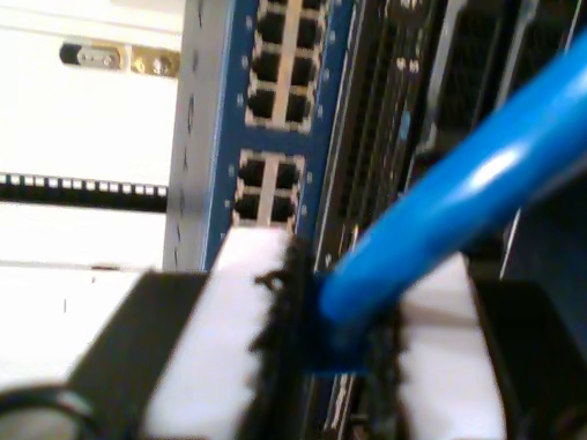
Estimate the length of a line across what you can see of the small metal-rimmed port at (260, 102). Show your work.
Actual span ≈ 1.1 cm
Edge pixels: (258, 118), (262, 89)
Span in pixels = √((262 − 258)² + (118 − 89)²) = 29 px
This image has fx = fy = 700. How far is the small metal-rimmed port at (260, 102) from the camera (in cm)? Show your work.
Distance = focal length × actual span ÷ span in pixels = 700 × 1.1 ÷ 29 = 26.6 cm
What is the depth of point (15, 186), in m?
0.858
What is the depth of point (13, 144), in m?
2.227
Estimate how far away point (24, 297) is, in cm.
271.2
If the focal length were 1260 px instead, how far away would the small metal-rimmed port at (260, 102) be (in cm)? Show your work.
Distance = focal length × actual span ÷ span in pixels = 1260 × 1.1 ÷ 29 = 47.8 cm
